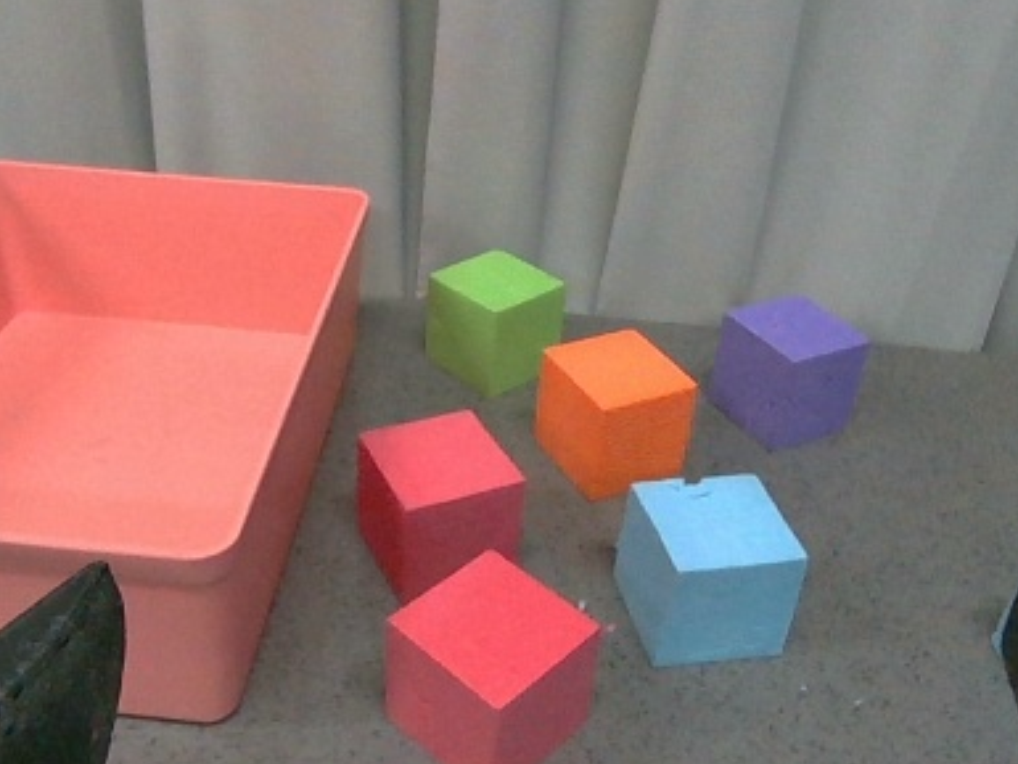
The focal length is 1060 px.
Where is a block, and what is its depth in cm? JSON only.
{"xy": [493, 659], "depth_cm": 39.0}
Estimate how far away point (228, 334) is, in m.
0.69
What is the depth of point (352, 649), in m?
0.47
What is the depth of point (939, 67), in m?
0.62
